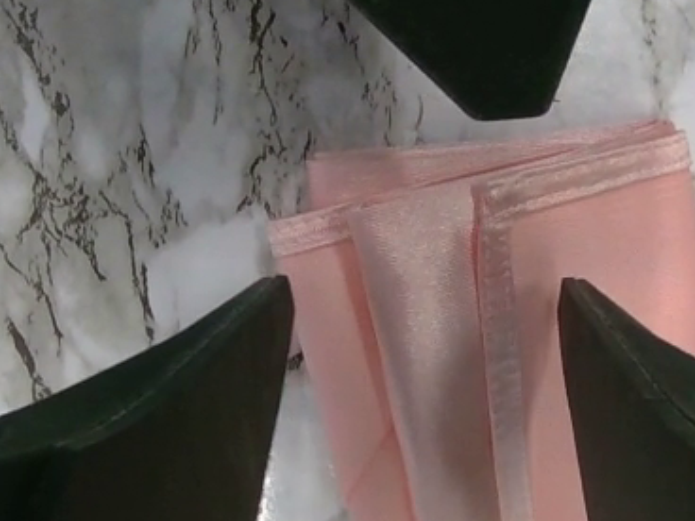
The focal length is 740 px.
the marble desk at x=51, y=119 to the point at x=423, y=25 straight line	108mm
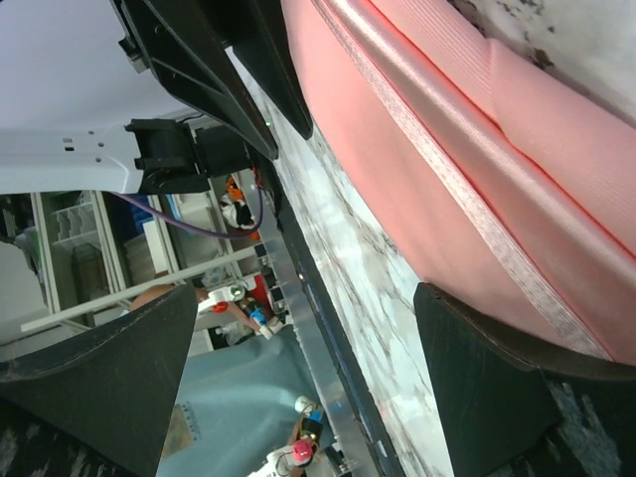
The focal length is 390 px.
the point at x=580, y=367 to the cloth at x=477, y=149 straight line	49mm
